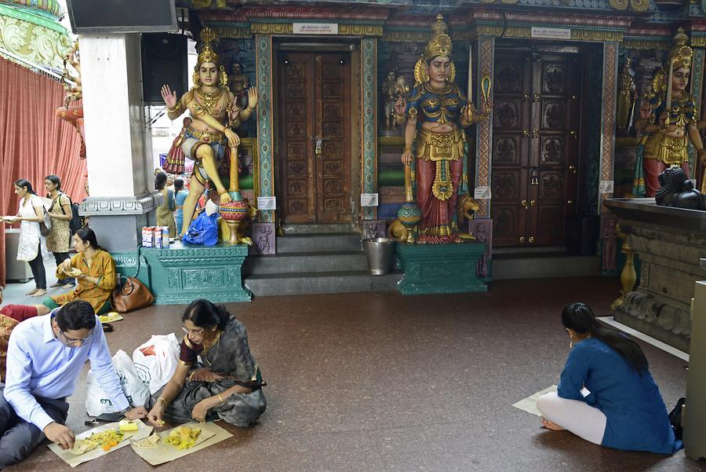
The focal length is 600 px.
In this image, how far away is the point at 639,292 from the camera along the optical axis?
5.97 m

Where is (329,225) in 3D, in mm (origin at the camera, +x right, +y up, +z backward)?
(-334, 142, -8398)

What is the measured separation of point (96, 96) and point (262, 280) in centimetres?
288

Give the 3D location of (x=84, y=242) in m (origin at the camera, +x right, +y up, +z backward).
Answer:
(-2.81, -0.07, -6.30)

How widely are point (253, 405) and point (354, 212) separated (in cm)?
483

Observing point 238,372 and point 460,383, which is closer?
point 238,372

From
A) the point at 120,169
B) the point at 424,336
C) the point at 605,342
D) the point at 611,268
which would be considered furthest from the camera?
the point at 611,268

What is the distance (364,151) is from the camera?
798 centimetres

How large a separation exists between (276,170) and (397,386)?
14.3 ft

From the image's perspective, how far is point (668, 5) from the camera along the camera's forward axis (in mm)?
8445

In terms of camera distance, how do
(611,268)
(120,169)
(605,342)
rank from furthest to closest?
(611,268) > (120,169) > (605,342)

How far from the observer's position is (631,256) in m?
6.05

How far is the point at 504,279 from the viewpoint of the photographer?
8305mm

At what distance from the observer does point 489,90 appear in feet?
25.4

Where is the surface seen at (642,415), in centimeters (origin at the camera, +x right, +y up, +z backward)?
(165, -102, -342)

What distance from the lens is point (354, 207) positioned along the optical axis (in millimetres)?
8391

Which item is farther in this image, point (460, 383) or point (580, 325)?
point (460, 383)

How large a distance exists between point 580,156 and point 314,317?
16.0 ft

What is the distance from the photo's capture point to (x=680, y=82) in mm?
8281

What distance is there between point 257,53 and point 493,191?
386 cm

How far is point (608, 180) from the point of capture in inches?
334

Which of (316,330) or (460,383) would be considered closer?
(460,383)

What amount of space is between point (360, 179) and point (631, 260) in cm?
355
